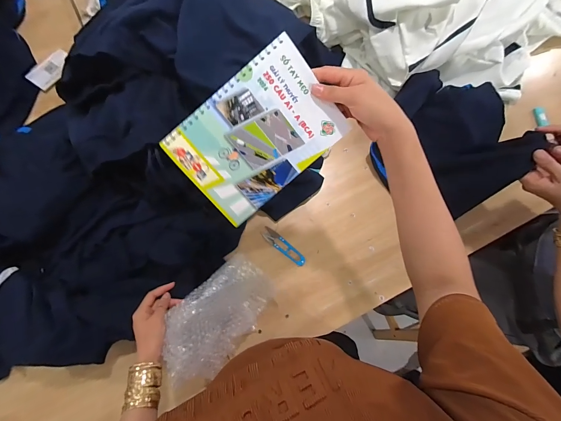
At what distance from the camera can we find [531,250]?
2.026 feet

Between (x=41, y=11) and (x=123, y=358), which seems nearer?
(x=123, y=358)

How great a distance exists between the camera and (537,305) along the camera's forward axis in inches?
23.01

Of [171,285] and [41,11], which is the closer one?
[171,285]

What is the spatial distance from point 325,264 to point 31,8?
1.046 m

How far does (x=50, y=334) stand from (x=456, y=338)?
23.93 inches

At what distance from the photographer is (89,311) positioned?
508 millimetres

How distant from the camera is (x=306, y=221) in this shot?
67.8cm

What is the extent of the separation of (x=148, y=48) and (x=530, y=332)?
910mm

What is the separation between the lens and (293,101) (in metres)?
0.370

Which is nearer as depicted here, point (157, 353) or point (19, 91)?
point (157, 353)

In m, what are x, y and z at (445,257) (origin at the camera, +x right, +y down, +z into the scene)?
(0.200, 0.057, 0.349)

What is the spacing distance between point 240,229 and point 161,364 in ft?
0.950

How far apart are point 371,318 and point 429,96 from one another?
1044mm

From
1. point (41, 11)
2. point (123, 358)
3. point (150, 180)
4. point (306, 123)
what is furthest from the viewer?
point (41, 11)

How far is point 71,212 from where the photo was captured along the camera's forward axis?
21.28 inches

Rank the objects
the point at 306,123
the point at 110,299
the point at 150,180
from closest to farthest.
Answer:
the point at 306,123 < the point at 150,180 < the point at 110,299

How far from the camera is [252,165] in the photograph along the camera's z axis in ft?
1.255

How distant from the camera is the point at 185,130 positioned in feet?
1.186

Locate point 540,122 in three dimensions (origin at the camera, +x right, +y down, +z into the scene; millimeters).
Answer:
(642, -216, 712)

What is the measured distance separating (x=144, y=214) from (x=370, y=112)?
43.1cm

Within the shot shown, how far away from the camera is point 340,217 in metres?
0.677

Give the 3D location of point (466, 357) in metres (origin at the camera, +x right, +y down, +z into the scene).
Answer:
(0.160, 0.127, 0.249)
